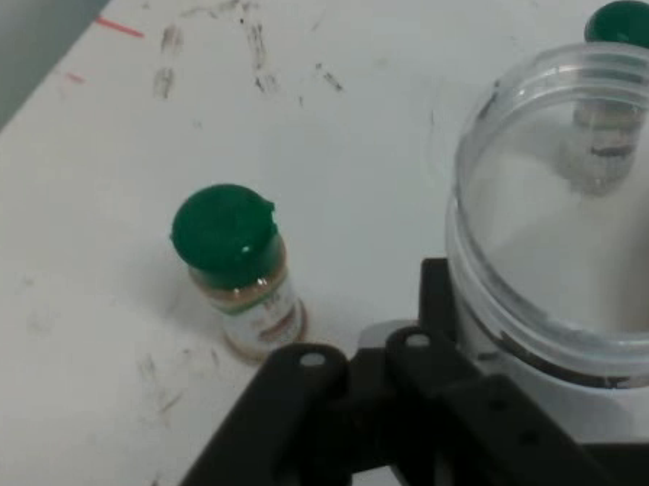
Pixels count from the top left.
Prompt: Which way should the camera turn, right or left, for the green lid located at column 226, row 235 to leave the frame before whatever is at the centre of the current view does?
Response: right

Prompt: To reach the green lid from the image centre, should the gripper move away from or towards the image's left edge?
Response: towards

